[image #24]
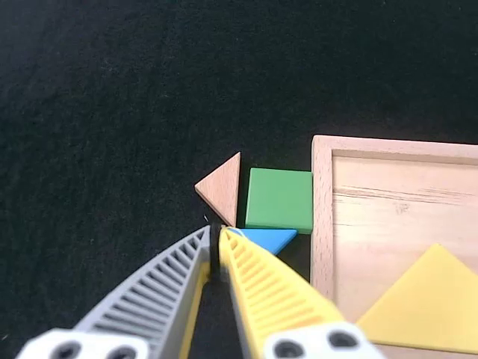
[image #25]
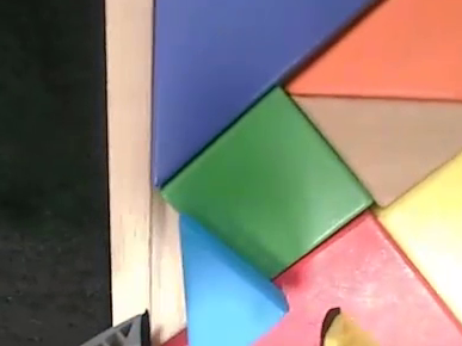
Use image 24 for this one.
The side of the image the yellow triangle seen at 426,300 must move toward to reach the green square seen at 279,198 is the left.
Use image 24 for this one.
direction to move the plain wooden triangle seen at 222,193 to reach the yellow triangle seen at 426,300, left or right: right
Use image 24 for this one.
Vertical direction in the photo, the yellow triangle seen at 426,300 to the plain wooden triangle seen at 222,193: up.
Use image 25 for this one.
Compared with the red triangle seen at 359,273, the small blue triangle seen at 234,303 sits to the left in the photo.
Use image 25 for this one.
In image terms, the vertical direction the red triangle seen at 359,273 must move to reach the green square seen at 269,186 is up.
